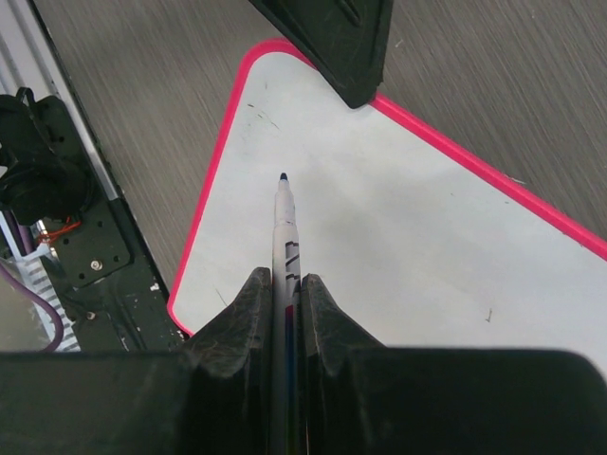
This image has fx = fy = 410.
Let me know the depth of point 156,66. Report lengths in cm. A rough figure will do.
It's roughly 44 cm from the lens.
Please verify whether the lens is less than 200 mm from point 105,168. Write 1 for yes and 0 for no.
0
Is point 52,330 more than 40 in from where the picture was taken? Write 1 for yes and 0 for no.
0
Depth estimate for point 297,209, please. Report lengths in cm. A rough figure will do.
It's roughly 25 cm from the lens.
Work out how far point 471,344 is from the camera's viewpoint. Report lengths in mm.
250 mm.
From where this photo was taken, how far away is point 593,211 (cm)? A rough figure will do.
Maybe 43 cm.
